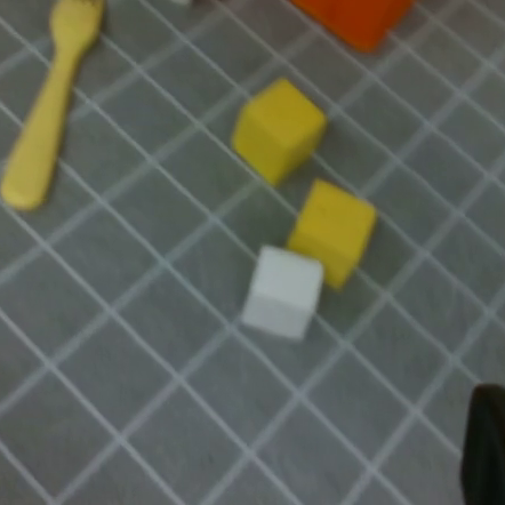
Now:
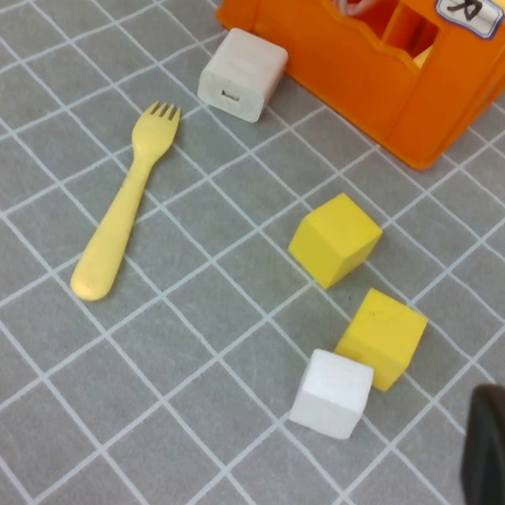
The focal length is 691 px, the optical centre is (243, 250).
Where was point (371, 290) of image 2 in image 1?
[318, 182]
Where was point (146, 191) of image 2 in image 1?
[74, 87]
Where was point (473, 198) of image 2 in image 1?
[421, 79]
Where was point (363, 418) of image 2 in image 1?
[316, 316]
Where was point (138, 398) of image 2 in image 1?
[84, 309]
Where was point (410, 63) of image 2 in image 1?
out of view
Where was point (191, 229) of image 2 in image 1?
[127, 127]
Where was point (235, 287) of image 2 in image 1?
[179, 187]
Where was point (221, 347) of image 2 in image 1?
[166, 252]
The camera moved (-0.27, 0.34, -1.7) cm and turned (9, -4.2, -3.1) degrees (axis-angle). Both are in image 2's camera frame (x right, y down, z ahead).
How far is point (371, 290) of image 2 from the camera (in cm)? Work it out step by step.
In image 1: (318, 182)
Lens distortion: small
Without the rotation = (318, 182) rotated by (-9, 4.2, 3.1) degrees = (370, 296)
Parallax in y = 296 - 290 = 6 px, too small to triangulate
Estimated depth ≈ 38.8 cm
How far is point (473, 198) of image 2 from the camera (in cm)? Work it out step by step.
In image 1: (421, 79)
Lens distortion: small
Without the rotation = (421, 79) rotated by (-9, 4.2, 3.1) degrees = (477, 199)
Parallax in x = 477 - 473 = 4 px, too small to triangulate
Estimated depth ≈ 48.9 cm
